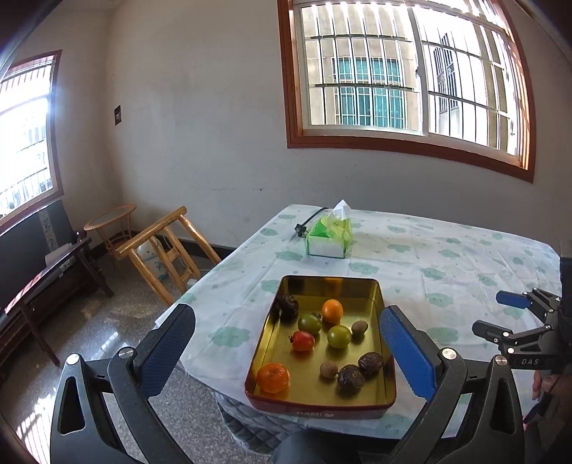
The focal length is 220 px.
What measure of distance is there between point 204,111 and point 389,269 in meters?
1.425

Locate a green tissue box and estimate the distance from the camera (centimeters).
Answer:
(329,236), 51.9 centimeters

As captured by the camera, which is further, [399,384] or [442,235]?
[442,235]

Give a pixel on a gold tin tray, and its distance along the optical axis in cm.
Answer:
(383, 361), 25.4 cm

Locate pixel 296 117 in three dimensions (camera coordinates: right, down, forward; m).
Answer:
(0.050, -0.665, 1.038)

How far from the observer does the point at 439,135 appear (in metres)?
0.876

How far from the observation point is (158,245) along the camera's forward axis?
2.333 feet

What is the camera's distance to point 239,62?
981mm

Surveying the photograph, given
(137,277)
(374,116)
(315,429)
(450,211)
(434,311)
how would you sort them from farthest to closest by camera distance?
(137,277)
(374,116)
(450,211)
(434,311)
(315,429)

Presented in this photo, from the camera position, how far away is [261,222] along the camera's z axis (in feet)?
4.637

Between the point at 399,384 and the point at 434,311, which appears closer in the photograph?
the point at 399,384

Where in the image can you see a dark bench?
(47, 278)

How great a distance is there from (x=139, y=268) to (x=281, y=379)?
2.010 ft

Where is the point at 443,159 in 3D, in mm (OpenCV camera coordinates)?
(790, -420, 851)

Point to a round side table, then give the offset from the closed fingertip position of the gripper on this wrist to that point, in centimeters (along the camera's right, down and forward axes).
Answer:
[110, 218], offset (-145.2, -23.0, 123.8)

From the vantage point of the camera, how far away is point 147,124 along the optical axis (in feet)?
4.638

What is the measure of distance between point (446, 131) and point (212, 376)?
4.904 ft

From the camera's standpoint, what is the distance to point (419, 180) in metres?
0.948

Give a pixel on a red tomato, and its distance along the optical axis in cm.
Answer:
(303, 340), 29.4 cm

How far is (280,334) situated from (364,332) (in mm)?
133

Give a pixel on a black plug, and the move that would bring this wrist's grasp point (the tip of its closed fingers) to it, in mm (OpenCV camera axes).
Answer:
(300,230), offset (39, -67, 497)

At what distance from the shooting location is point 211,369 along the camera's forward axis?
269mm

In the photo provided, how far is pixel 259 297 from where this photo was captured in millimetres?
416
